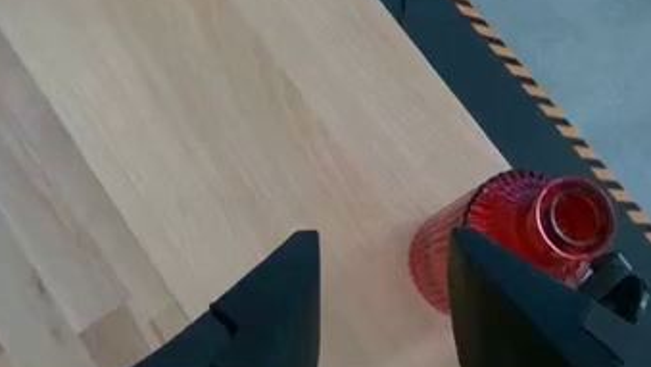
Taking the ribbed red vase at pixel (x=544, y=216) as zero, is the gripper's sideways error toward the camera's left or right? Format: JSON Answer: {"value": "left"}
If the camera turned toward the ribbed red vase and badly overshot, from which edge of the view would the ribbed red vase leave, left or right? Format: JSON Answer: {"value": "left"}
